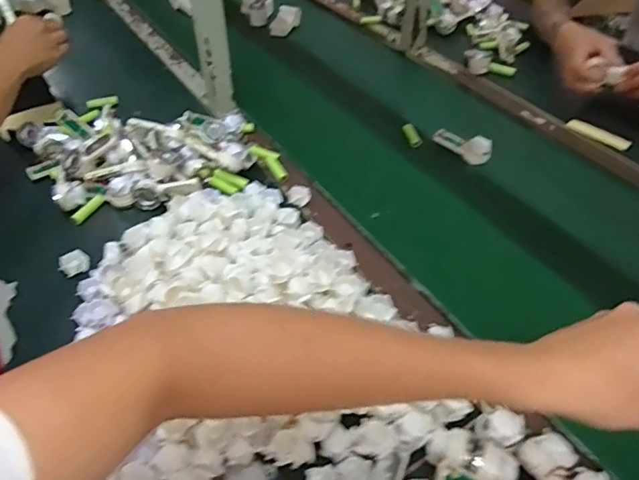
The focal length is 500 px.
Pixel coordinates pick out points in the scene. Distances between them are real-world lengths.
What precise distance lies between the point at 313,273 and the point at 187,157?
318 millimetres

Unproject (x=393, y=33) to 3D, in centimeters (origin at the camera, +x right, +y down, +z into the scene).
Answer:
(16.1, -45.1, 108.2)

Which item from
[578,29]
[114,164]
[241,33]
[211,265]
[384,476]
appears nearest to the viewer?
[384,476]

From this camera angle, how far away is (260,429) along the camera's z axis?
0.465 meters

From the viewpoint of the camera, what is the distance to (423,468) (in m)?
0.454

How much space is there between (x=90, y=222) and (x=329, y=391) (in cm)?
53.3

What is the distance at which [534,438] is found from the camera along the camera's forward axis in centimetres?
44.7

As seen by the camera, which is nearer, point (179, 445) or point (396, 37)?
point (179, 445)

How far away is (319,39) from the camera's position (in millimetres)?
1233

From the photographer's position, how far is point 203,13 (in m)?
0.753

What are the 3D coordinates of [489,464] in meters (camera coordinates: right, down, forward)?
(0.146, 0.192, 0.424)

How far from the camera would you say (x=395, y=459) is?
0.447 metres

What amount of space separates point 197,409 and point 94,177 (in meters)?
0.529

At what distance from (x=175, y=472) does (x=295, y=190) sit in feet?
1.289

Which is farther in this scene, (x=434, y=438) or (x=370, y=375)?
(x=434, y=438)

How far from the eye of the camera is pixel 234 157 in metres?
0.708

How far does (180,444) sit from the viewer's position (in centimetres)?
45.0

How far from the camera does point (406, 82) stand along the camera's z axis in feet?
3.539

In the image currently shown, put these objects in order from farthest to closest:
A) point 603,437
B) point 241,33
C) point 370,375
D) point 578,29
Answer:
point 241,33
point 578,29
point 603,437
point 370,375

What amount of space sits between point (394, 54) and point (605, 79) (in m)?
0.433

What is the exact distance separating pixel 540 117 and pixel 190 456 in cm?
78.4

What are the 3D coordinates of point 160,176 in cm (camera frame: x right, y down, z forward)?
(-22.2, -8.9, 69.4)

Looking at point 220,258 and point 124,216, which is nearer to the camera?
point 220,258
